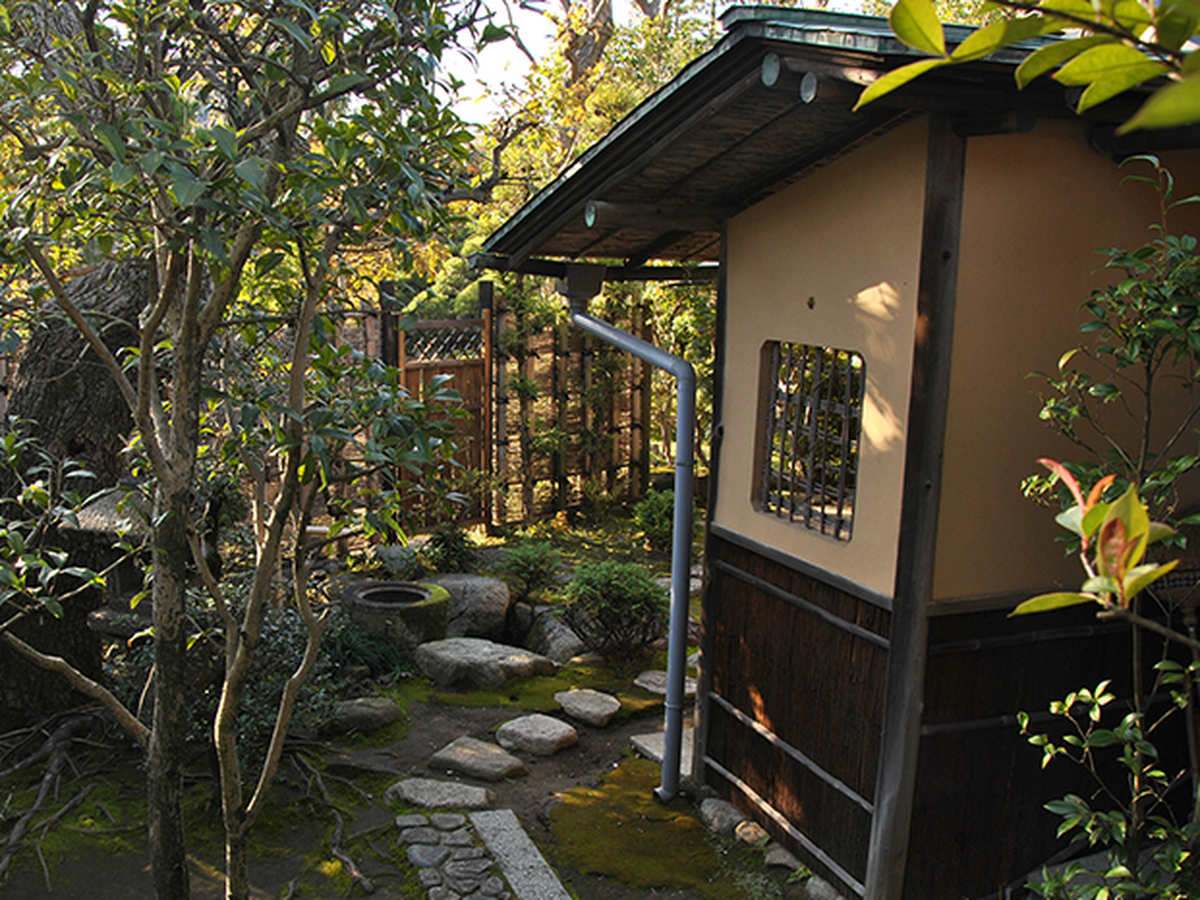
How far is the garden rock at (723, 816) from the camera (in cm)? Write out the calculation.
Endpoints: (701, 801), (735, 828)
True size ≈ 22.9 cm
Size in pixels = √((735 - 701)² + (828 - 801)²) = 43 px
Focal length ≈ 1040 px
Distance from the camera = focal length × true size / size in pixels = 1040 × 22.9 / 43 = 553.9 cm
